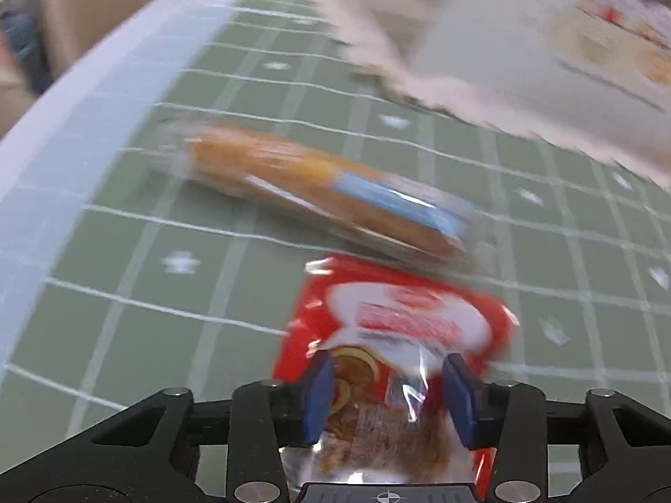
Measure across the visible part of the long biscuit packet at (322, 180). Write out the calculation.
Actual span: about 3.5 cm
Edge pixels: (306, 221), (332, 155)
Span in pixels = sqrt((332 - 306)^2 + (221 - 155)^2) = 71 px
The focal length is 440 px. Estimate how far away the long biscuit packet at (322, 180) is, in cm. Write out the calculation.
Depth = focal length * actual span / span in pixels = 440 * 3.5 / 71 = 21.7 cm
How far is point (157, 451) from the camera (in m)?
0.07
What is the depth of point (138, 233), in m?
0.20
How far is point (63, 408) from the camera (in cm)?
14.3
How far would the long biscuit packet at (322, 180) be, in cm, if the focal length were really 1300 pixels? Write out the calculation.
Depth = focal length * actual span / span in pixels = 1300 * 3.5 / 71 = 64.1 cm
